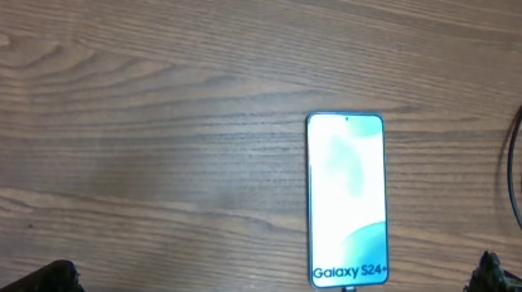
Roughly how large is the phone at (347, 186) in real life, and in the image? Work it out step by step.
True size ~ 15.6 cm
Opposite edges: (346, 113), (349, 285)
Size in pixels = sqrt((349 - 346)**2 + (285 - 113)**2) = 172 px
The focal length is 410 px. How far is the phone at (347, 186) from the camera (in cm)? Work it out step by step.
Depth = focal length * true size / size in pixels = 410 * 15.6 / 172 = 37.2 cm
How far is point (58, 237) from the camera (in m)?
0.33
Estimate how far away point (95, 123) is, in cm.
34.0
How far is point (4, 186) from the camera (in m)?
0.32
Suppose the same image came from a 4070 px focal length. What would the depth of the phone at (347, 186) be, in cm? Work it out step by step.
Depth = focal length * true size / size in pixels = 4070 * 15.6 / 172 = 369.1 cm
